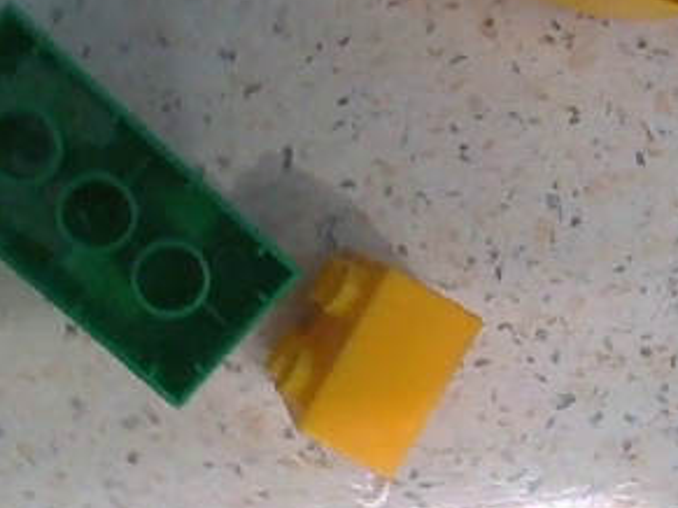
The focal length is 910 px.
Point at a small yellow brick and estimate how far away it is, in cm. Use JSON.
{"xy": [373, 357], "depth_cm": 14.8}
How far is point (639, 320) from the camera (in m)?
0.190
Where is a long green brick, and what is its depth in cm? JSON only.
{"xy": [89, 201], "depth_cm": 15.3}
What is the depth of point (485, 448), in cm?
18.7
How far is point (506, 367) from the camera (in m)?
0.186
